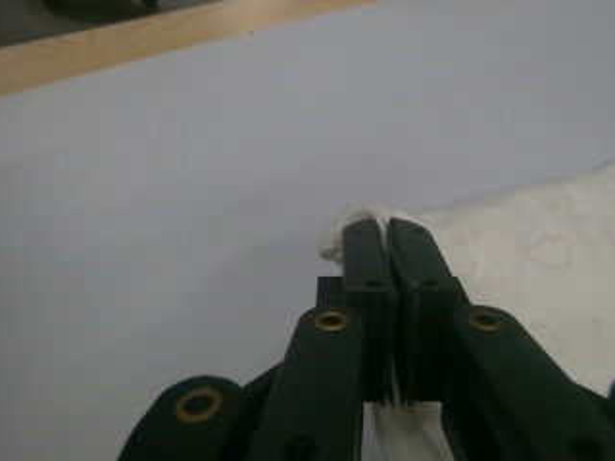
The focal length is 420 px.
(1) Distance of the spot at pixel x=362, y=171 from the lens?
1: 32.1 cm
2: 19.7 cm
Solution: 2
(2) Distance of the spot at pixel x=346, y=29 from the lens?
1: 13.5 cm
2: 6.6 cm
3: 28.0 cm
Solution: 3
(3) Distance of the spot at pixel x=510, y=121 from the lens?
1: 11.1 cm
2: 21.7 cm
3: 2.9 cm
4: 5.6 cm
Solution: 2
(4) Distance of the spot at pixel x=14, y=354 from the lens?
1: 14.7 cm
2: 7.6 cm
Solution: 1
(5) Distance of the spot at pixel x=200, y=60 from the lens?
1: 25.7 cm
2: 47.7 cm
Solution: 1
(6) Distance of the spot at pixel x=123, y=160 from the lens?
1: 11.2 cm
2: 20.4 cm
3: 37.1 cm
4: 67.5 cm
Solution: 2
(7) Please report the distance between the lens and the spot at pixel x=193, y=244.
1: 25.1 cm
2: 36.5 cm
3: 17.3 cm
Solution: 3
